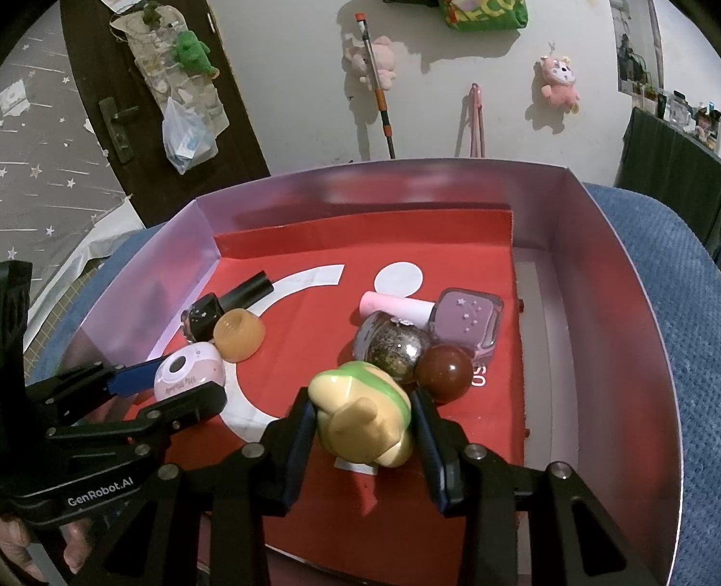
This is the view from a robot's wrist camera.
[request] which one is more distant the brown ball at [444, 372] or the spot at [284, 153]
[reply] the spot at [284, 153]
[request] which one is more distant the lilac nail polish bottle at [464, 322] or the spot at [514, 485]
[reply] the lilac nail polish bottle at [464, 322]
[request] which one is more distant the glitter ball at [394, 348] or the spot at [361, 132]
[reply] the spot at [361, 132]
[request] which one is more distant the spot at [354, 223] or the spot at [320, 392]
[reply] the spot at [354, 223]
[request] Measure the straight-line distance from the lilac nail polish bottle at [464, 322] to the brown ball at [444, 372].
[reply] 3.0 centimeters
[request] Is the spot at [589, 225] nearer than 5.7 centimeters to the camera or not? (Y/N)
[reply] N
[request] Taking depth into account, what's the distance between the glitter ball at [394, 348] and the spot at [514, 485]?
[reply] 8.0 centimeters
